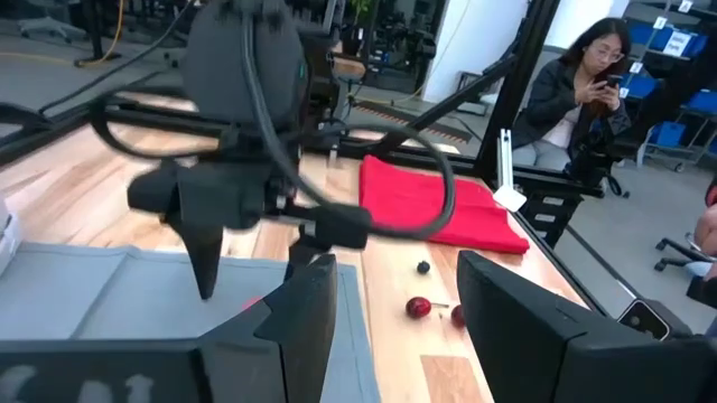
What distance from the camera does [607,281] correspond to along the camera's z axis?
7.228ft

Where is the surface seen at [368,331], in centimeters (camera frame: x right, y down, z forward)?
(0.5, 11.7, 33.5)

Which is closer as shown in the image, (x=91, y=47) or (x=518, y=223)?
(x=518, y=223)

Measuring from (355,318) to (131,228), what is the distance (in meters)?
0.26

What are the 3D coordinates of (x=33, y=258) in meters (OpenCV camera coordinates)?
(-0.301, 0.048, 0.328)

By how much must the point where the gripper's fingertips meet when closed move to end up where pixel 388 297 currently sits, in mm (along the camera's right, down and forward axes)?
(17, 77, 271)

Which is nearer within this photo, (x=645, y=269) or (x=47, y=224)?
(x=47, y=224)

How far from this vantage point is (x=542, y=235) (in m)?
0.82

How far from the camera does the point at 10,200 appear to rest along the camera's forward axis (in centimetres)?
39.1

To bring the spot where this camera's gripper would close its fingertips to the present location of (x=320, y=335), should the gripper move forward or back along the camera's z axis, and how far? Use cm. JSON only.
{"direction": "back", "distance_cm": 2.6}

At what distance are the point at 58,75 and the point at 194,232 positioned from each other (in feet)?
13.04

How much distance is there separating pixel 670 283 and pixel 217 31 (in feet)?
10.01

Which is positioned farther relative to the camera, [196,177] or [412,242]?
[412,242]

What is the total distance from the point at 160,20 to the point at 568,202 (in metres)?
4.51

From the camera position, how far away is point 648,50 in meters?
4.46

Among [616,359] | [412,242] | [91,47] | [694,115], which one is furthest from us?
[694,115]

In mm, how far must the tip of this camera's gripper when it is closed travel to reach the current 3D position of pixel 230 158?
166

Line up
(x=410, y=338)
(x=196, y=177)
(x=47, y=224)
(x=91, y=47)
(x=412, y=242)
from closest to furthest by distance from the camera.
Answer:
(x=196, y=177) < (x=410, y=338) < (x=47, y=224) < (x=412, y=242) < (x=91, y=47)

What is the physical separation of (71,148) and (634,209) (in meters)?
4.16

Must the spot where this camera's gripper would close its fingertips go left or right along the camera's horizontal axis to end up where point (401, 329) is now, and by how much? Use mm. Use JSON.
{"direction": "right", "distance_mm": 27}

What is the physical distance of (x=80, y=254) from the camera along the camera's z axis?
0.34m

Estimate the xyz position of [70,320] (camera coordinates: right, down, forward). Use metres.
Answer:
(-0.229, 0.090, 0.281)

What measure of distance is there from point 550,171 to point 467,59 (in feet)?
13.86

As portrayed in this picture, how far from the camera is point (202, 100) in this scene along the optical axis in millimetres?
190

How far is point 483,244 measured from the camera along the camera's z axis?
1.636ft

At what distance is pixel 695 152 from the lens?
4.91m

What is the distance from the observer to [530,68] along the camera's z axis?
2.135 feet
